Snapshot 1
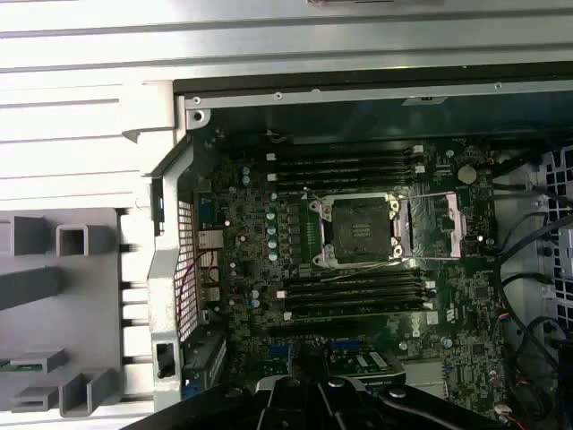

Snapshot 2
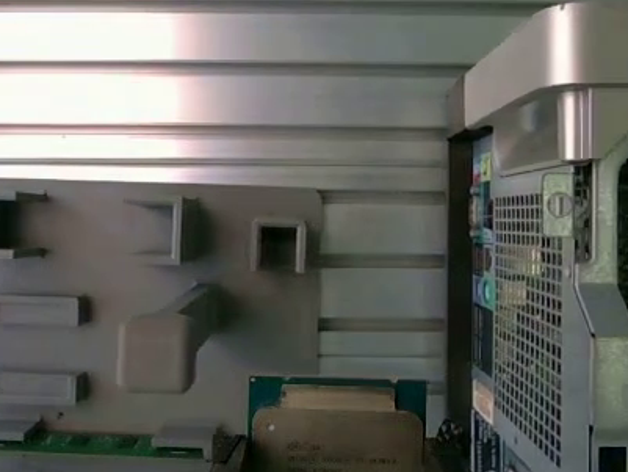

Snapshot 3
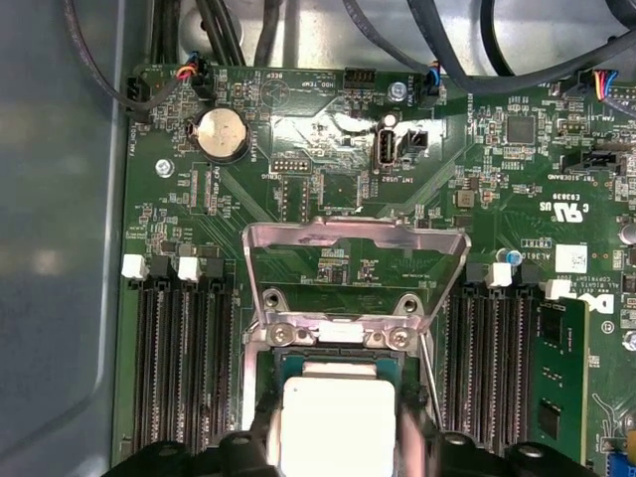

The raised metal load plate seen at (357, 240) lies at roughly 16.2 centimetres from the camera.
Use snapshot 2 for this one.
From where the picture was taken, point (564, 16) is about 22.0 centimetres away.
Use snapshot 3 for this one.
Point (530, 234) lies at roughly 16.2 centimetres from the camera.
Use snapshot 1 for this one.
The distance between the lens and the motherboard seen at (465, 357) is 36.3 centimetres.
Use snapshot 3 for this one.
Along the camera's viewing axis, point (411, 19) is 17.8 centimetres out.
